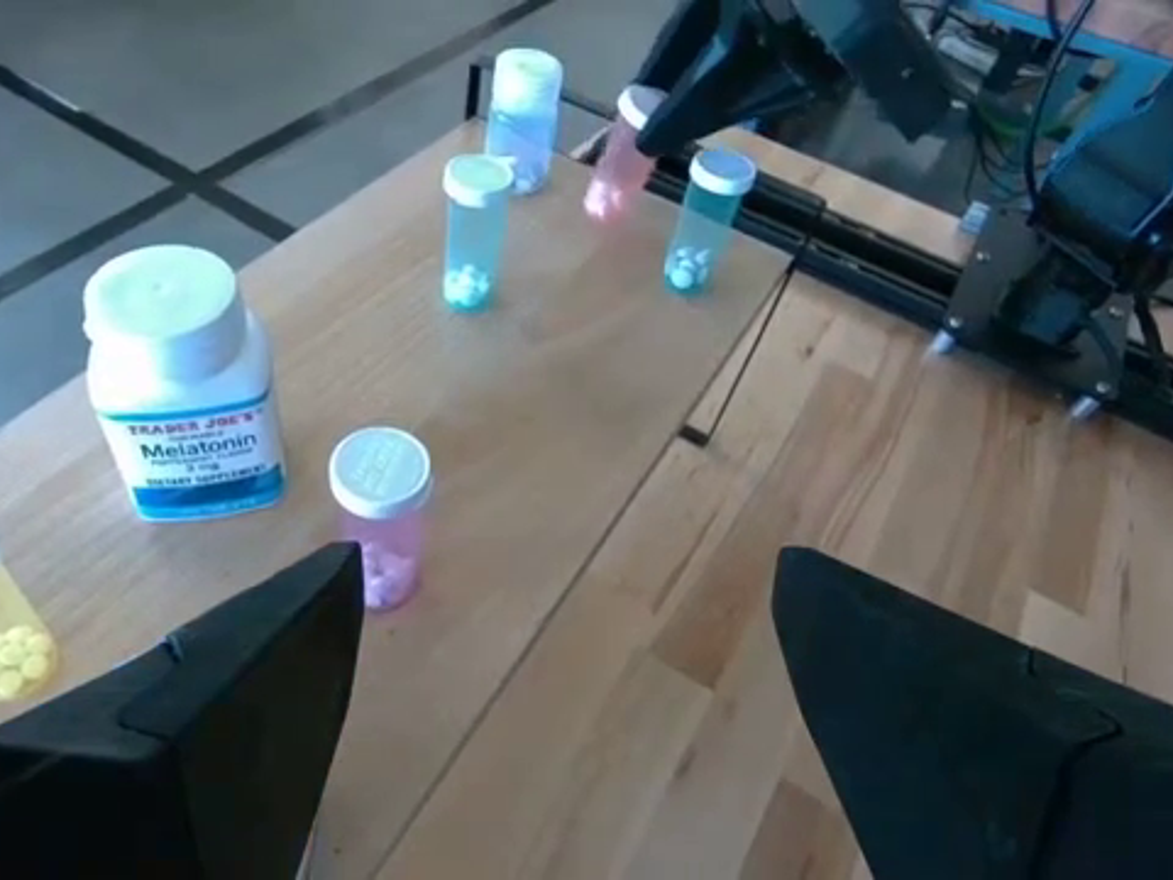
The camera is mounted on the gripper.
Pushing the greenish bottle at x=705, y=218 to the pink bottle at x=377, y=512 moves it, in depth from the camera, closer
Horizontally in the image, the larger white bottle at x=179, y=394 is, relative to the greenish bottle at x=705, y=218, to the left.
Since the greenish bottle at x=705, y=218 won't move, the pink bottle at x=377, y=512 must go to the right in the image to meet it.
versus the greenish bottle at x=705, y=218, the larger white bottle at x=179, y=394 in camera depth: closer
